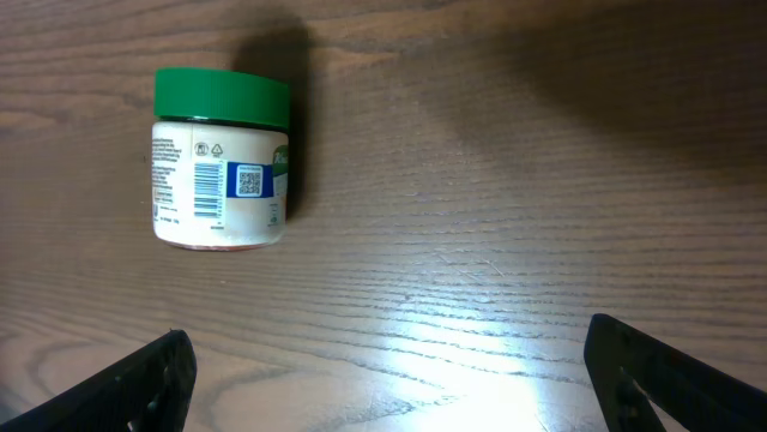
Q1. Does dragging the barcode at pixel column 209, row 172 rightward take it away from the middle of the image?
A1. no

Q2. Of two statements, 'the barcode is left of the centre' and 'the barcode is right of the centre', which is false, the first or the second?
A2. the second

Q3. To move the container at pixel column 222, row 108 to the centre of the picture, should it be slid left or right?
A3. right

